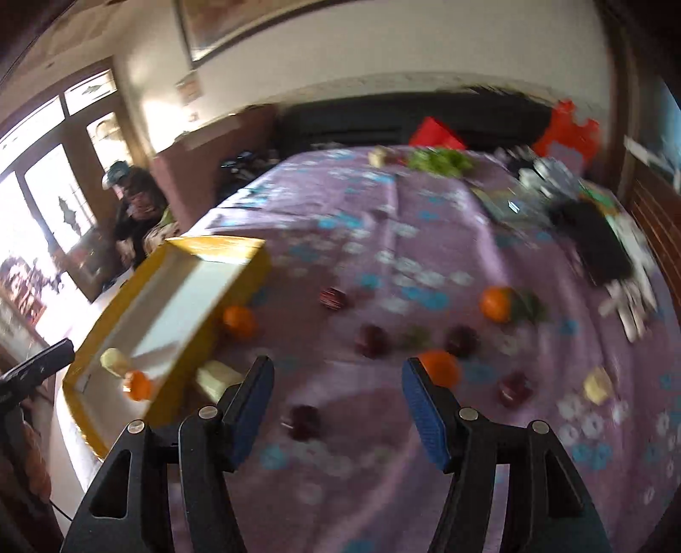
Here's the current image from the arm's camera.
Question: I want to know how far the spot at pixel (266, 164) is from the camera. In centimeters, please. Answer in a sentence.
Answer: The range from the camera to the spot at pixel (266, 164) is 140.9 cm.

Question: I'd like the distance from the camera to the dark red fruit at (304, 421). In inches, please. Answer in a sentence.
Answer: From where the picture was taken, the dark red fruit at (304, 421) is about 6.7 in away.

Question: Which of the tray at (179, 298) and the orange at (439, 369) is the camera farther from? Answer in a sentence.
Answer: Comparing the tray at (179, 298) with the orange at (439, 369), the object at greater depth is the tray.

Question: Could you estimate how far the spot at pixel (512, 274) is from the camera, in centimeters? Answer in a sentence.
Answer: The spot at pixel (512, 274) is at a depth of 23.2 cm.

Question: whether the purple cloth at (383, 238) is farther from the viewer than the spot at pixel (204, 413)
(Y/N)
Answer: Y

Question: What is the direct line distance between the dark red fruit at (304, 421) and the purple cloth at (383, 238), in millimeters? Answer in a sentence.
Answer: The distance from the dark red fruit at (304, 421) to the purple cloth at (383, 238) is 234 mm.

